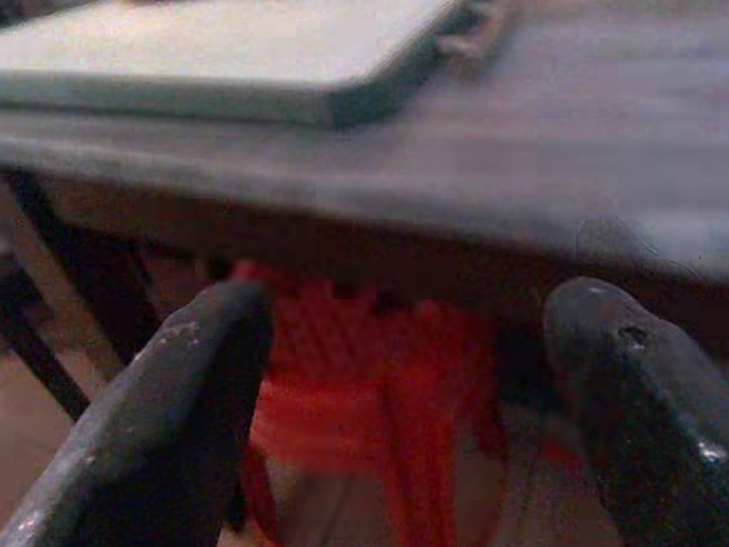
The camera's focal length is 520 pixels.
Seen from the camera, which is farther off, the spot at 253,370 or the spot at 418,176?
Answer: the spot at 418,176
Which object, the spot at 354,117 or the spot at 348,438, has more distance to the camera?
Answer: the spot at 348,438
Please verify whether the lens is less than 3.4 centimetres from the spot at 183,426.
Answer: no
